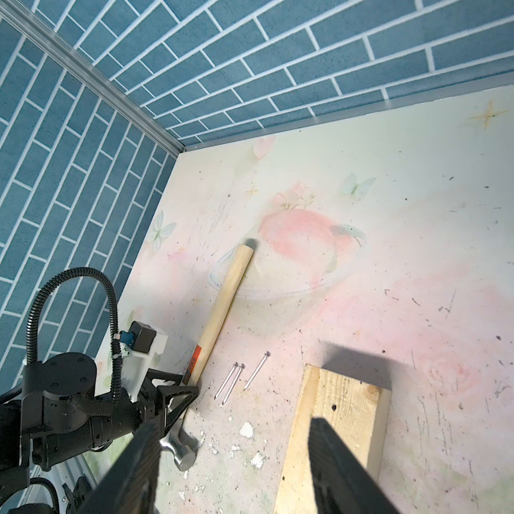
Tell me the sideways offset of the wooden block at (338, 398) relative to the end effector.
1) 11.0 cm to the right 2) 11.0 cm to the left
1)
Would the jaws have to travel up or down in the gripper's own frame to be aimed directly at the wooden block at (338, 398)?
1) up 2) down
2)
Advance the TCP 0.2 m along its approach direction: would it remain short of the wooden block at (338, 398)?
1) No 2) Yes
1)
